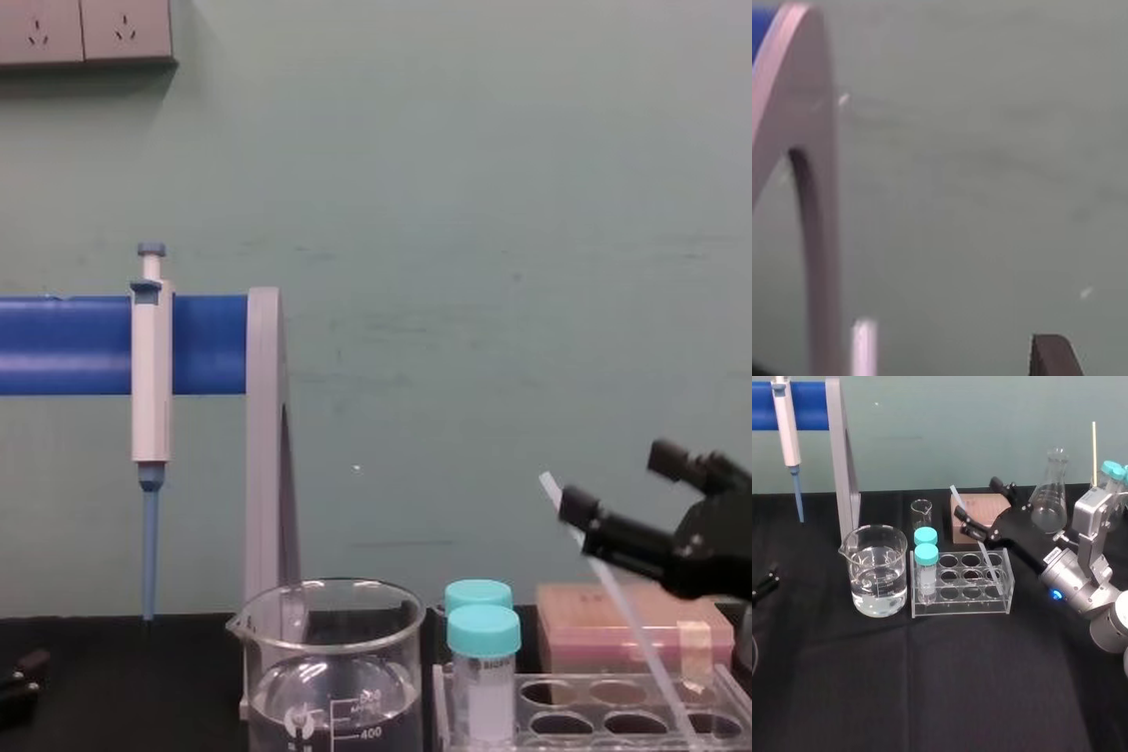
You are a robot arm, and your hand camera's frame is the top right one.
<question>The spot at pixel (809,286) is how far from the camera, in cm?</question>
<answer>Depth: 47.5 centimetres.</answer>
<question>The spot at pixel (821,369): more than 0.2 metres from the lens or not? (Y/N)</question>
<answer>Y</answer>
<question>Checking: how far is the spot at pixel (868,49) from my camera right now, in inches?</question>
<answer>Around 33.1 inches.</answer>
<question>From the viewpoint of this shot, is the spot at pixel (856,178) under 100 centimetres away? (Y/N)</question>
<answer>Y</answer>
